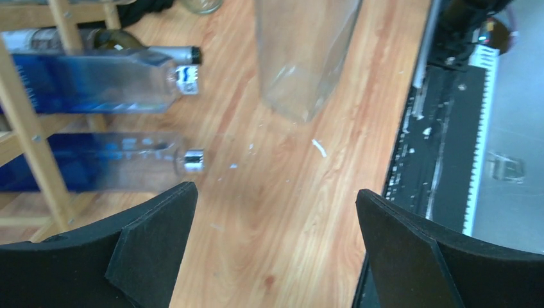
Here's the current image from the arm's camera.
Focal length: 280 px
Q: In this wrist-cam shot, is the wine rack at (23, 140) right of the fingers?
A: no
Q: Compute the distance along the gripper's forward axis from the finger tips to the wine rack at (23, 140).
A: That'd be 9.4 cm.
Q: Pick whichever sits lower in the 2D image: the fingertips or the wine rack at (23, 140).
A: The fingertips are lower in the 2D image.
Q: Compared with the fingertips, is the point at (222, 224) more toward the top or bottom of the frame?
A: The point at (222, 224) is nearer the bottom of the frame than the fingertips.
